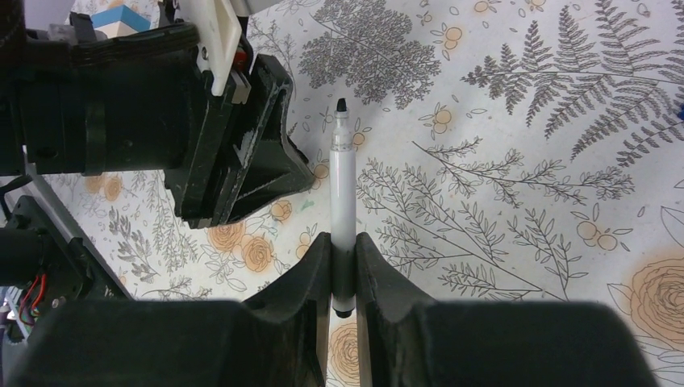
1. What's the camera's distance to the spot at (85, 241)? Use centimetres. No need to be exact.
About 38 cm
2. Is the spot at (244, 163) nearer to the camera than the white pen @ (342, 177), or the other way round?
The white pen @ (342, 177)
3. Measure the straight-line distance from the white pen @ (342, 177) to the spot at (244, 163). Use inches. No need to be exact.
About 3 in
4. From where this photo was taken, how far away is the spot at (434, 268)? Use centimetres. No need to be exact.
About 21 cm
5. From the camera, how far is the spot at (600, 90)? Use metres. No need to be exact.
About 0.19 m
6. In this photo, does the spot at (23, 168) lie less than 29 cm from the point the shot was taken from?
Yes
